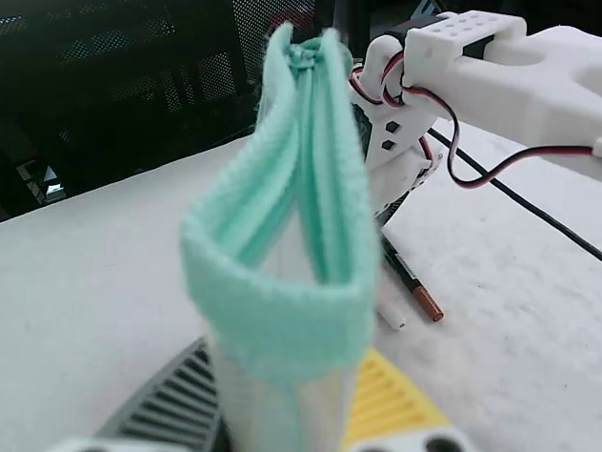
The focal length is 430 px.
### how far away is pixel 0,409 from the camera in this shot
28.4 centimeters

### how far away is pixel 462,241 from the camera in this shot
35.0 centimeters

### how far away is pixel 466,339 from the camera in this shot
28.4 centimeters

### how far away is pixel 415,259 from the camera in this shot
34.0 centimeters

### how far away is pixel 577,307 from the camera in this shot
29.4 centimeters

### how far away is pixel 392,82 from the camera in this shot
23.9 centimeters

